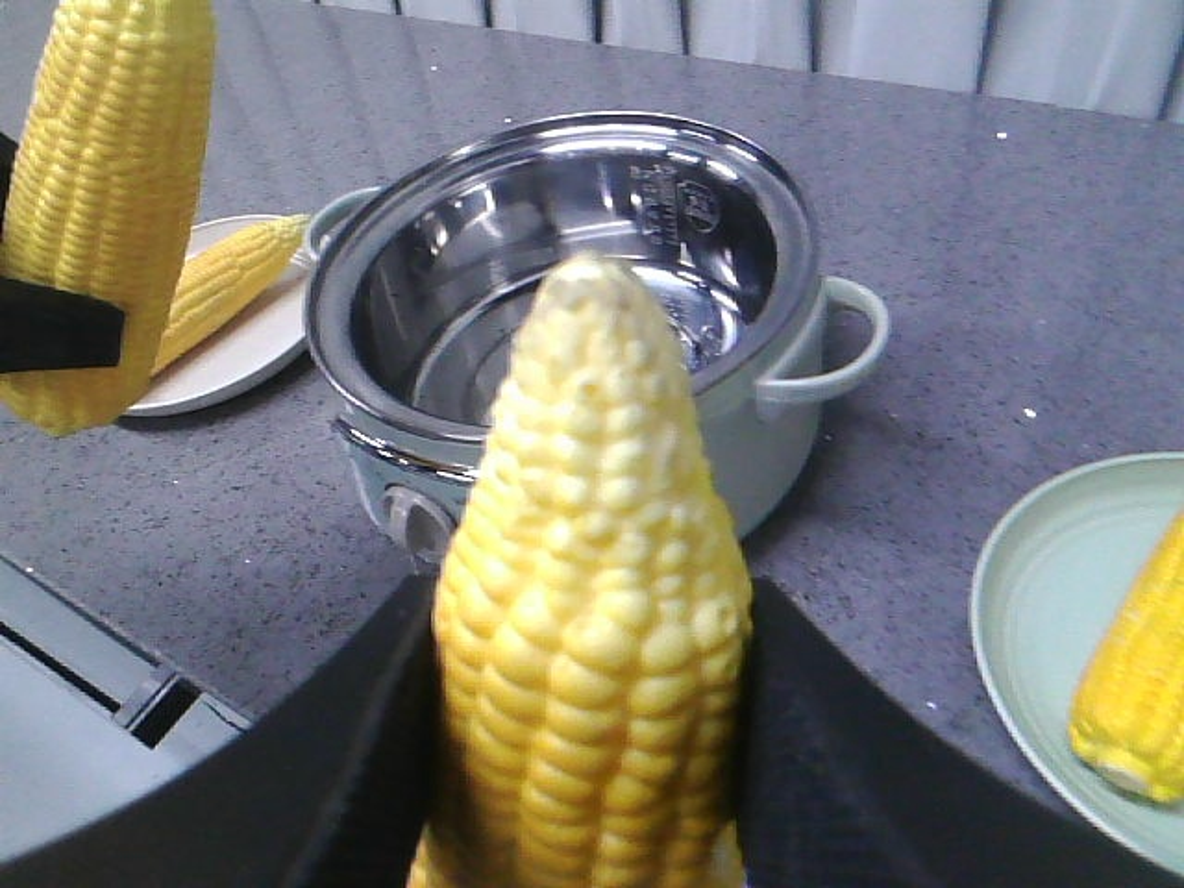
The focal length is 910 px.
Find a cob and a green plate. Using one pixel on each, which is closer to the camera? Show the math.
Cob: pixel (594, 592), depth ≈ 9.0 cm
Green plate: pixel (1062, 555), depth ≈ 40.3 cm
Compare the depths: 9.0 < 40.3
Closer: cob
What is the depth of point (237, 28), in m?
1.042
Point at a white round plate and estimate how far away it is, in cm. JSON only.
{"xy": [261, 341], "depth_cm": 61.4}
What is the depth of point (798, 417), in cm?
39.9
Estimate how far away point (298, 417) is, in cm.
56.3
